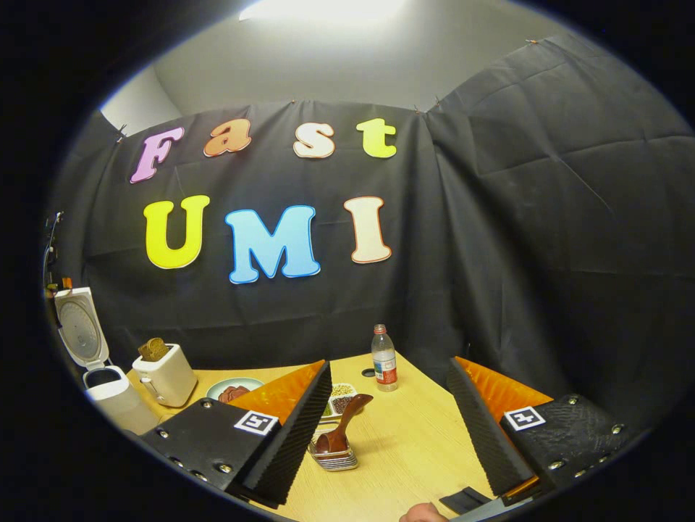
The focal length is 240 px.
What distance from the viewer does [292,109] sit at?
36.30 inches

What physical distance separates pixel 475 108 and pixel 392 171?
1.791ft

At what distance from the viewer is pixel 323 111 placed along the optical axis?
3.169ft

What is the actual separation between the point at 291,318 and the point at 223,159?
2.667 ft

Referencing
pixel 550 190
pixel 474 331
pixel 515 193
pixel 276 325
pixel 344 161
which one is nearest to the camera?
pixel 550 190

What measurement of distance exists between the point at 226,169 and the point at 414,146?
896 millimetres

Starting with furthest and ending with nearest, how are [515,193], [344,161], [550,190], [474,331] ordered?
[344,161], [474,331], [515,193], [550,190]

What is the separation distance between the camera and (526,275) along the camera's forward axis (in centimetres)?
59.1

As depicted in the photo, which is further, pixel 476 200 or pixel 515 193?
pixel 476 200

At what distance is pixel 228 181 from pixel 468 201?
0.976 meters

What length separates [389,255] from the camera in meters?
0.960

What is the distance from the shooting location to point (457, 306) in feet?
2.628

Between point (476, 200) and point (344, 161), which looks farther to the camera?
point (344, 161)

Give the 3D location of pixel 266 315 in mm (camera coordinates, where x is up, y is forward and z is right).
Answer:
(-226, 831, -315)

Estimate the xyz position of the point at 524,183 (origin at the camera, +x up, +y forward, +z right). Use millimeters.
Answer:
(299, 559, 560)

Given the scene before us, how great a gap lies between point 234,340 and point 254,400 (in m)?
0.851

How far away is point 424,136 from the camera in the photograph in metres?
1.015

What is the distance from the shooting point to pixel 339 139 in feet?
3.170

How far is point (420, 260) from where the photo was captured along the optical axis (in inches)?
36.56

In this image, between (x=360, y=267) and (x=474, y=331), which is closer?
(x=474, y=331)

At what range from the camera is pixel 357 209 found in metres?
0.942

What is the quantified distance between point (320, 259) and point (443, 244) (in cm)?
49.6

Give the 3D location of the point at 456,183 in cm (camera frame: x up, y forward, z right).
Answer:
(37.7, 85.4, 44.3)
